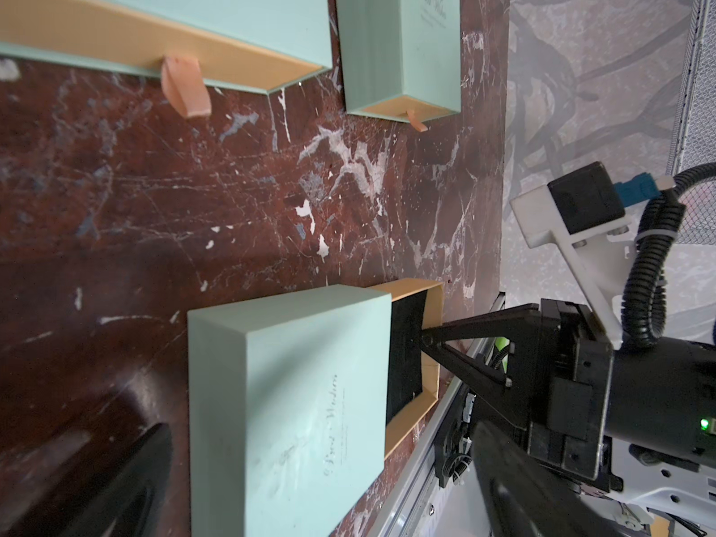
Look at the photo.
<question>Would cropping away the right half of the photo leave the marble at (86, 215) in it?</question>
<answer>yes</answer>
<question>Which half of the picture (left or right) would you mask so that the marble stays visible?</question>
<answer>right</answer>
